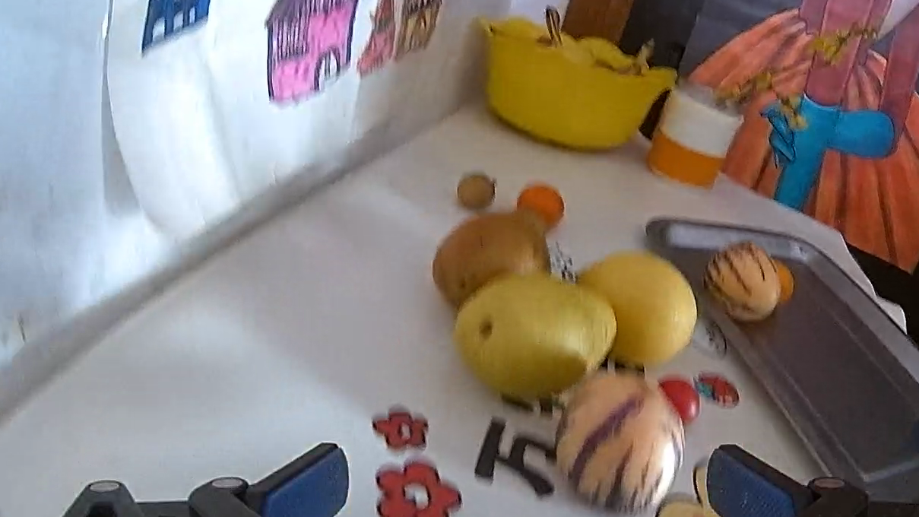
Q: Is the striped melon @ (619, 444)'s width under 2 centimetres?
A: no
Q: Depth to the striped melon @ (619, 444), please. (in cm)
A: approximately 18.8 centimetres
